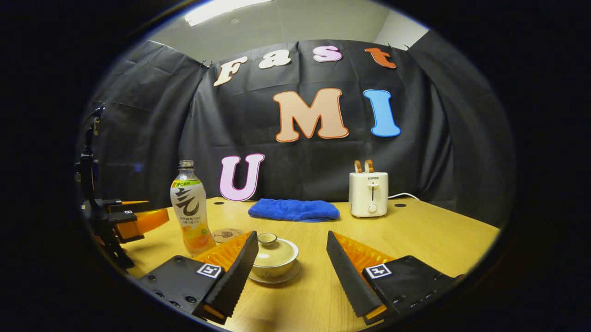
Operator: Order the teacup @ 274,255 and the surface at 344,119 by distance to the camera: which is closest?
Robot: The teacup @ 274,255.
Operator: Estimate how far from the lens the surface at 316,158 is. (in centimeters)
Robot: 72 centimeters.
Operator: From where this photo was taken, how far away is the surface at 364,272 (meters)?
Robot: 0.06 meters.
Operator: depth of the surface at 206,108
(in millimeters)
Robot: 923 millimeters.
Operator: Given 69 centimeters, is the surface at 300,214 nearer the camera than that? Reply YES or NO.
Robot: YES.
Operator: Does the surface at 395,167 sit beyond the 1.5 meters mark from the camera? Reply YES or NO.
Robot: NO.
